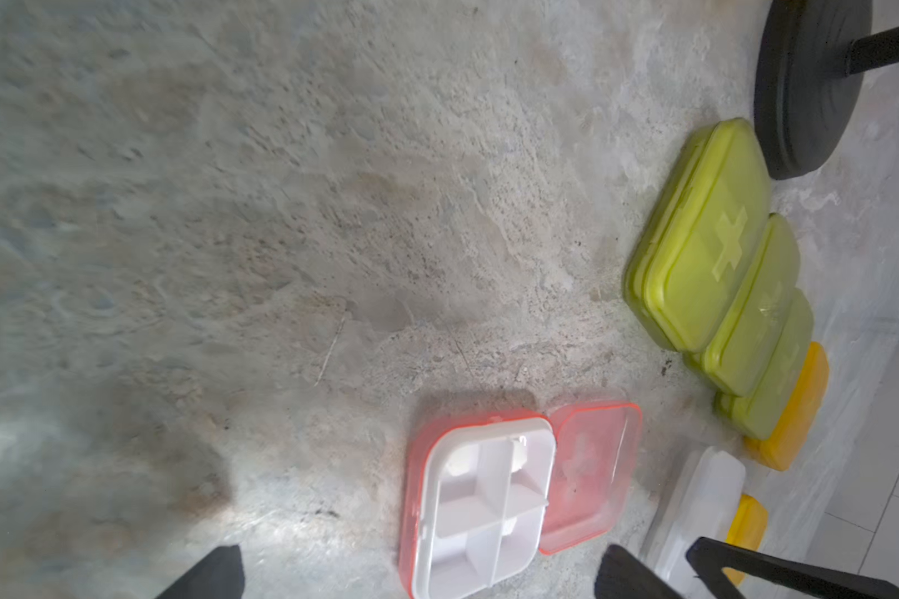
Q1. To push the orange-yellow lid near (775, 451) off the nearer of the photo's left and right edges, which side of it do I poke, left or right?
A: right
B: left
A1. B

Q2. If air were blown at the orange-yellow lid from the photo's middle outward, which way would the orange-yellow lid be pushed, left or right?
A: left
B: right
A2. B

